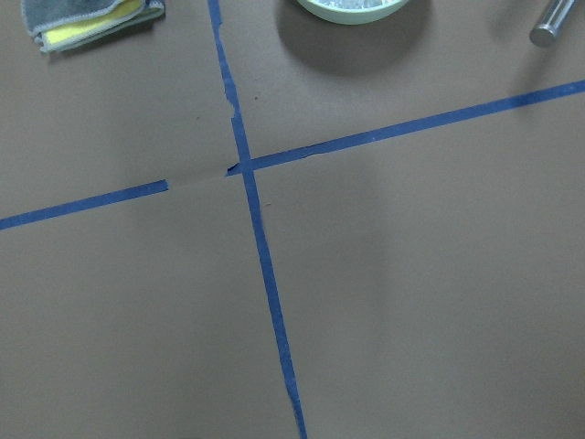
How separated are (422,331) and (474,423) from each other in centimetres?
8.3

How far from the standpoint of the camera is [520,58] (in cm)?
35.9

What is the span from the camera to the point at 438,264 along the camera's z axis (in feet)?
1.152

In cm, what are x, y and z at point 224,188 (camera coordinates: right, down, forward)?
(-6.0, -2.6, 36.9)

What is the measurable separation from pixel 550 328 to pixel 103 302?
14.76 inches

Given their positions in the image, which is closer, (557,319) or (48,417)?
(557,319)

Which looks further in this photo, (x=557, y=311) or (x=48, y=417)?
(x=48, y=417)

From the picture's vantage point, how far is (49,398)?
36.6 centimetres

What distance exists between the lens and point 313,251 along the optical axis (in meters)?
0.359

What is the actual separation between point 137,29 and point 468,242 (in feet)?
1.140

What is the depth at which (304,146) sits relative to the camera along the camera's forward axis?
366 millimetres

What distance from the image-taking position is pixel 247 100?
0.373 meters

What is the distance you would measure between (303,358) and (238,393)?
0.207 ft

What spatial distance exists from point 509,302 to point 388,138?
16.8cm

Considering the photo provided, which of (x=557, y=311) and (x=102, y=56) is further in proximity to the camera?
(x=102, y=56)

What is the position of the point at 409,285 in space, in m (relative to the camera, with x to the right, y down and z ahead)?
(0.096, 0.056, 0.352)

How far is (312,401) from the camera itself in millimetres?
350

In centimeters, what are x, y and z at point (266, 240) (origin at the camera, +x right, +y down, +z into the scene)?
(-2.3, 2.0, 36.3)

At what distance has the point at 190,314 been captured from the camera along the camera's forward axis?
1.190 ft

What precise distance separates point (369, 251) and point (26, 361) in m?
0.315

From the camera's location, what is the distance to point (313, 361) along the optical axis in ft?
1.156
